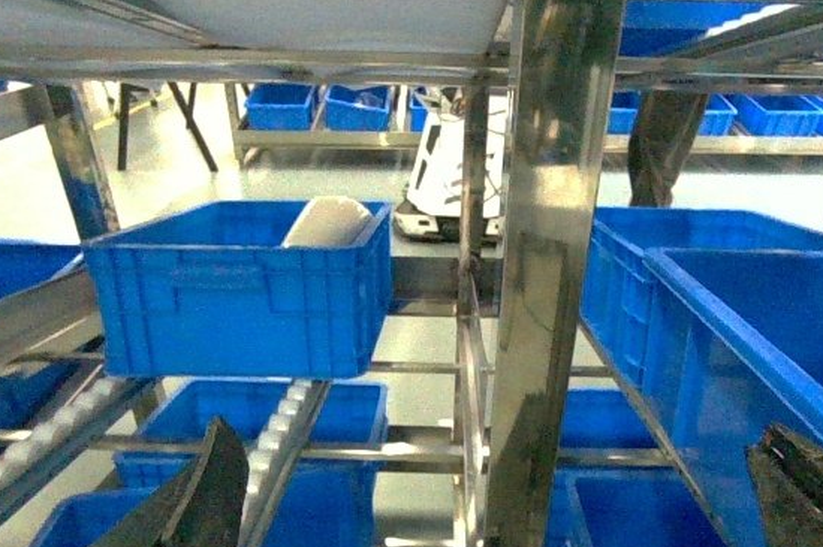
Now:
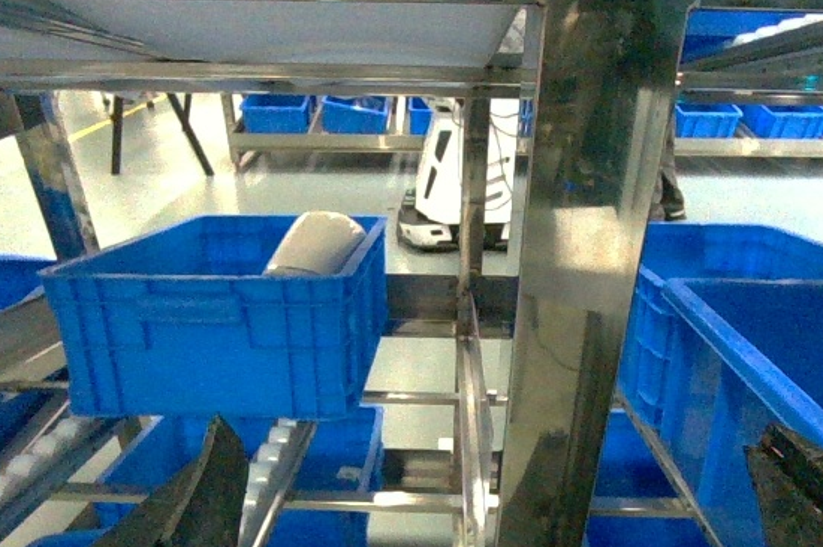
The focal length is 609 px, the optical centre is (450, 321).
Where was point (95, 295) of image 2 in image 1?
[130, 263]
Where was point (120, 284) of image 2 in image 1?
[154, 254]
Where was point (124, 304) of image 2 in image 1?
[158, 271]
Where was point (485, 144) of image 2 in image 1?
[484, 137]
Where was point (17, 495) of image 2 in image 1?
[62, 442]
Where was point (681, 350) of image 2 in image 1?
[661, 313]
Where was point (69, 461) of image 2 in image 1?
[105, 416]
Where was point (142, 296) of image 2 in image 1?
[174, 264]
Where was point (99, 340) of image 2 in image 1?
[133, 305]
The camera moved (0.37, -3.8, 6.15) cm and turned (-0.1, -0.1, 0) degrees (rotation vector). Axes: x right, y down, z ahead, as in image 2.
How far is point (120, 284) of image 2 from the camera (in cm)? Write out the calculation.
Same point in image 1: (154, 254)
Lens distortion: small
Corrected for the turn = (154, 254) rotated by (0.1, 0.1, 0) degrees = (155, 253)
Shift in x = 155 - 120 = 35 px
Pixels from centre = 155 - 450 = -295 px
Depth = (focal length × move right - pixels from centre × move ahead) / shift = (609 × 0.37 - (-295) × 6.15) / 35 = (225.33 - (-1814.25)) / 35 = 2039.58 / 35 = 58.3 cm
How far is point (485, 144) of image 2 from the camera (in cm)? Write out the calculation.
Same point in image 1: (484, 137)
Lens distortion: small
Corrected for the turn = (484, 137) rotated by (0.1, 0.1, 0) degrees = (485, 136)
Shift in y = 136 - 144 = -8 px, too small to triangulate
Depth by eye ≈ 91.0 cm
